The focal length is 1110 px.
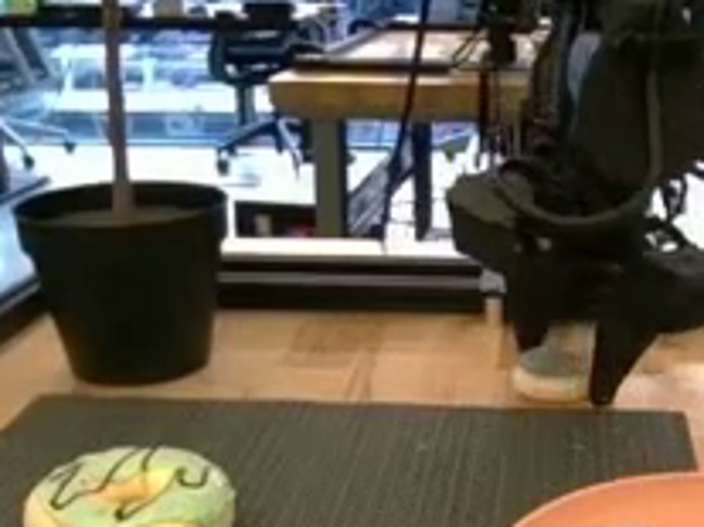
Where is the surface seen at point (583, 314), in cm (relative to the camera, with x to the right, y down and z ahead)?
(11.7, 2.5, 54.7)

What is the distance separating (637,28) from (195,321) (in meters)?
0.295

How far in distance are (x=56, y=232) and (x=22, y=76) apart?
372.0 cm

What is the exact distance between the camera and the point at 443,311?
722 millimetres

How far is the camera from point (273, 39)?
11.497ft

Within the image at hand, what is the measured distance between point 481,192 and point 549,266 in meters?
0.049

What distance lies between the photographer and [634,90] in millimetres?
450

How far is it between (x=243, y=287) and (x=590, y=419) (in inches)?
11.17

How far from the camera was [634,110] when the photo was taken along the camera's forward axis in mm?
453

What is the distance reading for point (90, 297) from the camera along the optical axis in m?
0.602

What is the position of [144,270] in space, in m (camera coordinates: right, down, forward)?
(-0.105, 0.005, 0.596)

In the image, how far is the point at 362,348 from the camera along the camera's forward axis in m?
0.655

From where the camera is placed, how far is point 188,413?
57.2 centimetres

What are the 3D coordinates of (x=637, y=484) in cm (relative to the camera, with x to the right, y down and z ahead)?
(11.3, 8.7, 42.2)

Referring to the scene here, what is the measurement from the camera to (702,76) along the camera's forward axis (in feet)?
1.469

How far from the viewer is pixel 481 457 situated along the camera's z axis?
50.6cm

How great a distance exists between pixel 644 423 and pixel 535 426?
0.055 meters

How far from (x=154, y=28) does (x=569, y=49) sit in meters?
3.169
